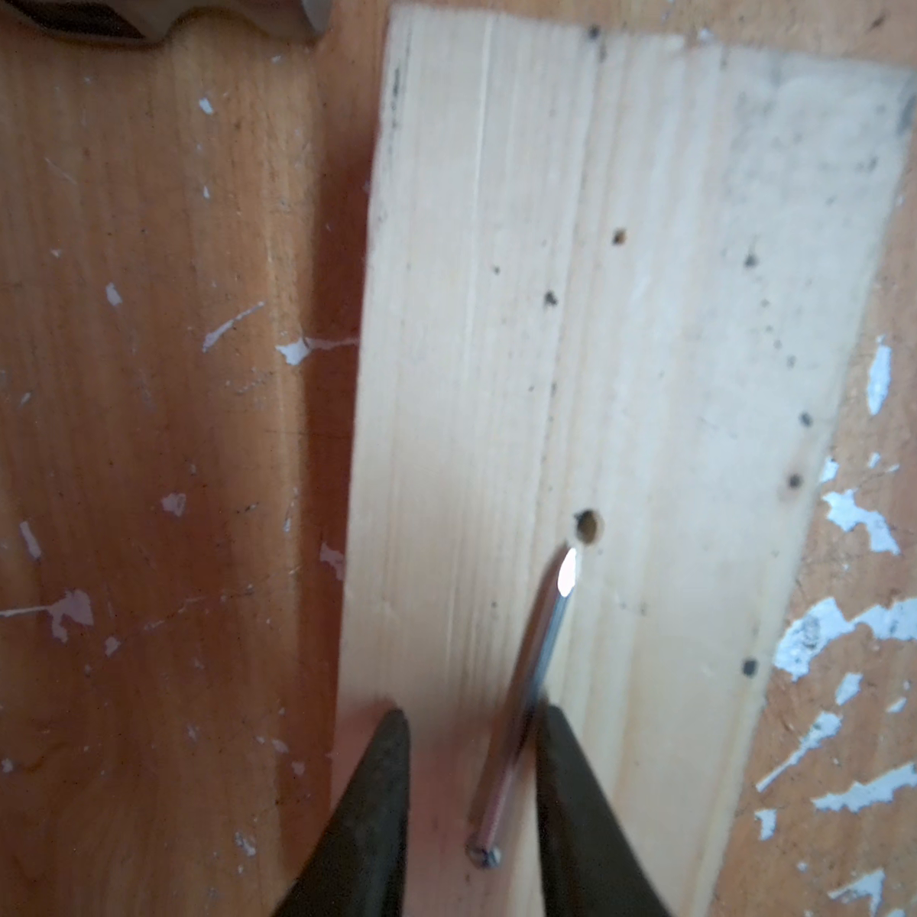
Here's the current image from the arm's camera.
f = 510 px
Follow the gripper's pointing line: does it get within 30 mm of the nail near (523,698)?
yes
